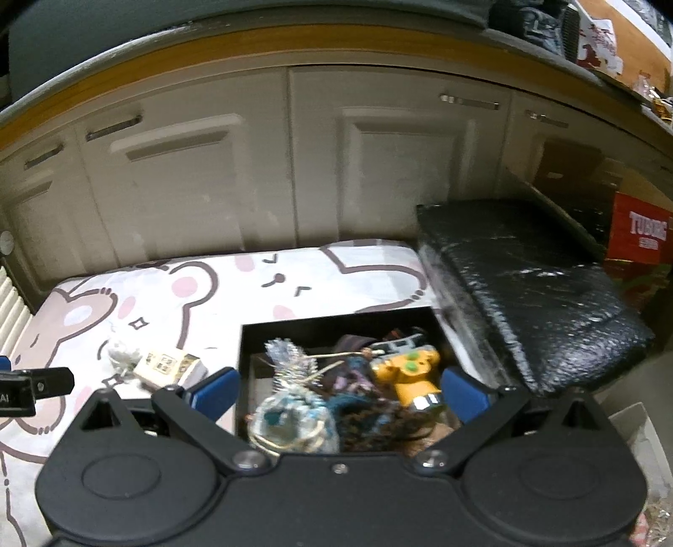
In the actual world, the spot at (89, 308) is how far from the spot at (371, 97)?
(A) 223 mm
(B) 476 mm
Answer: (B)
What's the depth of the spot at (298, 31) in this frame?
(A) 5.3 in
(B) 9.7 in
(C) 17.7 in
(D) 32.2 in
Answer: (B)
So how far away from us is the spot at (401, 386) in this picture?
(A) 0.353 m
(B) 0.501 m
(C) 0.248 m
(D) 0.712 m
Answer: (C)
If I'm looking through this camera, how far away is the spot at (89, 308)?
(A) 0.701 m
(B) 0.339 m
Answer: (B)
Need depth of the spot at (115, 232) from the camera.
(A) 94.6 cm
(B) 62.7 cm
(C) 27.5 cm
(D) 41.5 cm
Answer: (D)
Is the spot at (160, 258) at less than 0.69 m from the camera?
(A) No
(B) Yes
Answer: (B)
